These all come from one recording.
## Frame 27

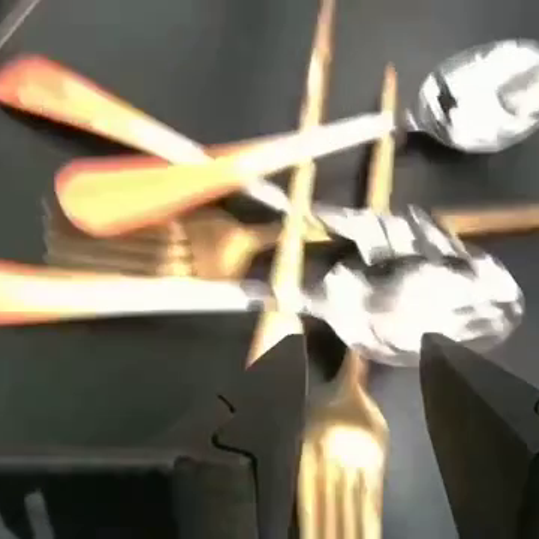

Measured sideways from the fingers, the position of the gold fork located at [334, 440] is 0.2 inches to the left.
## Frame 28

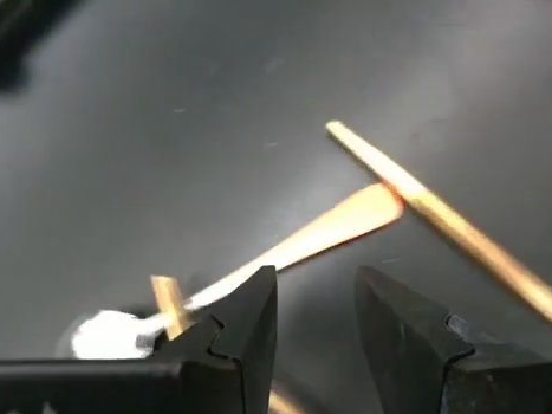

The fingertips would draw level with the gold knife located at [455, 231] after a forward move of 1.6 inches.
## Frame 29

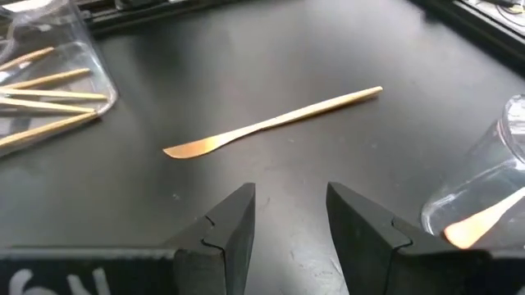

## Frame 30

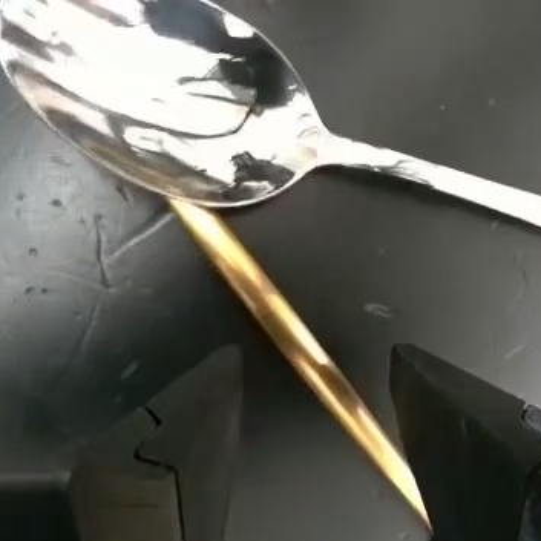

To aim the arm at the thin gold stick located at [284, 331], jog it 0.3 inches to the left and 0.3 inches up.
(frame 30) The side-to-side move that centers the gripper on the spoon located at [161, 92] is 1.3 inches to the left.
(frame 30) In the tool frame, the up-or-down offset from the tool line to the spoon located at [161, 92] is 2.2 inches up.
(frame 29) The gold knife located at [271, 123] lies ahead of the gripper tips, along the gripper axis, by 6.2 inches.
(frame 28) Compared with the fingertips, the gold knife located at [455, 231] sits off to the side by 2.2 inches to the right.
